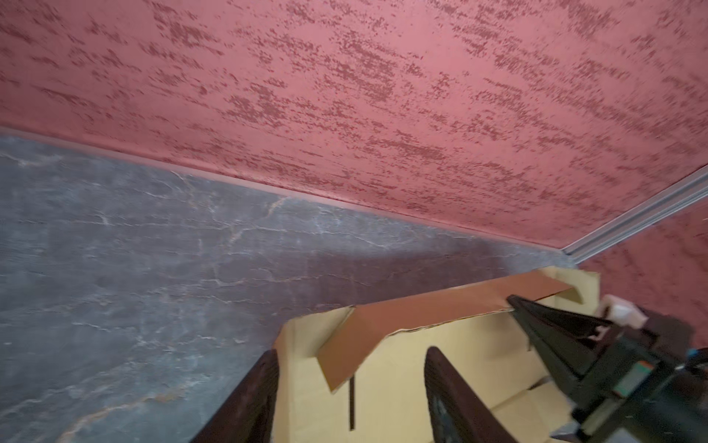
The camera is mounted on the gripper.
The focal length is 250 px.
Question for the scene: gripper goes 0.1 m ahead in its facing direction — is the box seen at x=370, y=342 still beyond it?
no
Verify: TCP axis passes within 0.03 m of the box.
no
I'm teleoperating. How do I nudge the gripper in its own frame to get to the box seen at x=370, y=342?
right 0.012 m / down 0.056 m / forward 0.052 m
